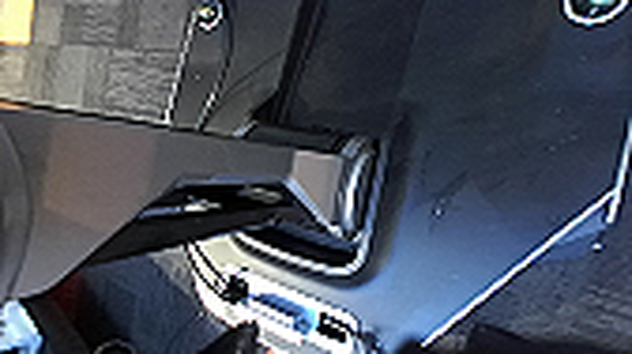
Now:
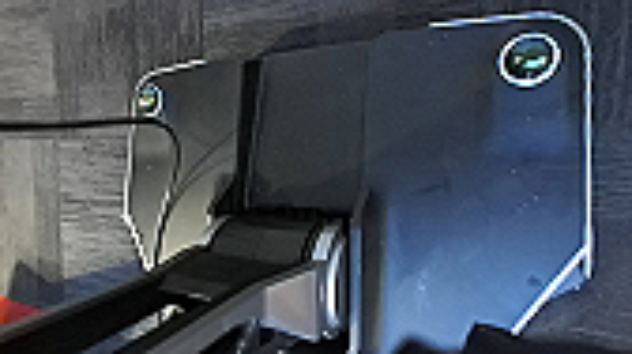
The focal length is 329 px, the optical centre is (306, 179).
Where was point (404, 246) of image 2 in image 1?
[428, 172]
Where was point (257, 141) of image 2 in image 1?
[303, 64]
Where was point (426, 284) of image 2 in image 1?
[443, 208]
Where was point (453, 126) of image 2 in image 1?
[502, 59]
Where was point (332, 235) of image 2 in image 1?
[362, 142]
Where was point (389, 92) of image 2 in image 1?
[444, 22]
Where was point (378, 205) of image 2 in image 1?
[410, 130]
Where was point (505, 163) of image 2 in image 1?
[549, 101]
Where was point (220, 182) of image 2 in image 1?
[261, 95]
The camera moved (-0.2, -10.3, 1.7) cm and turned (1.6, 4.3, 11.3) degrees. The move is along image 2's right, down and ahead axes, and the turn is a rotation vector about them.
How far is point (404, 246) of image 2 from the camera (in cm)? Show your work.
In image 1: (428, 172)
Lens distortion: small
Corrected for the turn = (428, 172) rotated by (-1.6, -4.3, -11.3) degrees = (398, 160)
Parallax in y = 160 − 246 = -86 px
Pixels from centre = 160 − 179 = -19 px
Depth = (focal length × move down − pixels from centre × move ahead) ÷ parallax = (329 × (-10.3) − (-19) × 1.7) ÷ (-86) = (-3388.7 − (-32.3)) ÷ (-86) = -3356.4 ÷ (-86) = 39.0 cm
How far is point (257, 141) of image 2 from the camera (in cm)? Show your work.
In image 1: (303, 64)
Lens distortion: small
Corrected for the turn = (303, 64) rotated by (-1.6, -4.3, -11.3) degrees = (257, 79)
Parallax in y = 79 − 141 = -62 px
Pixels from centre = 79 − 179 = -100 px
Depth = (focal length × move down − pixels from centre × move ahead) ÷ parallax = (329 × (-10.3) − (-100) × 1.7) ÷ (-62) = (-3388.7 − (-170)) ÷ (-62) = -3218.7 ÷ (-62) = 51.9 cm
